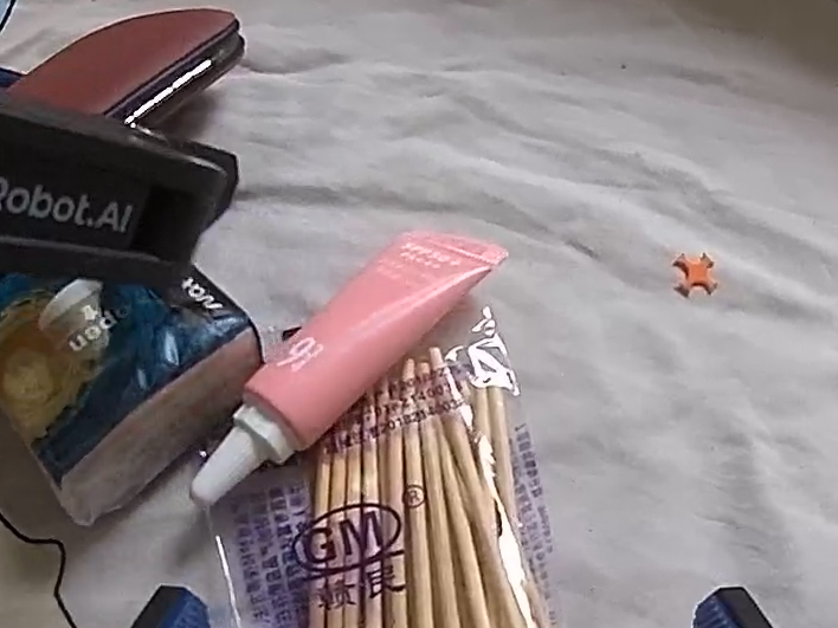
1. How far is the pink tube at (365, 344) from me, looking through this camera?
127mm.
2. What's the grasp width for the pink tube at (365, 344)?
16mm.
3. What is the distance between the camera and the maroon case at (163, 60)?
139mm.
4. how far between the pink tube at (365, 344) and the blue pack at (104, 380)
46mm.
